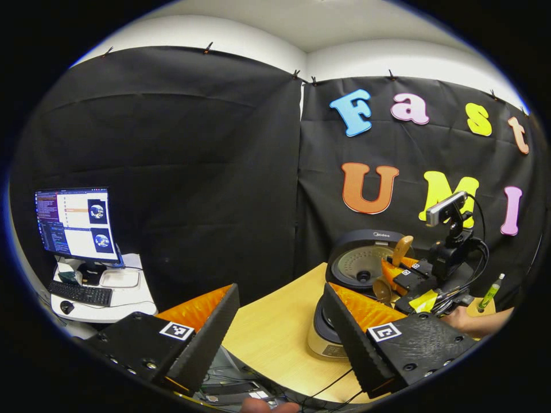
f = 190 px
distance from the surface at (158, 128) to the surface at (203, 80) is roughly 35.9 cm
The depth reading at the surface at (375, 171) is 86.5 cm.
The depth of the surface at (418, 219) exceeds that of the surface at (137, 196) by 10.3 cm.
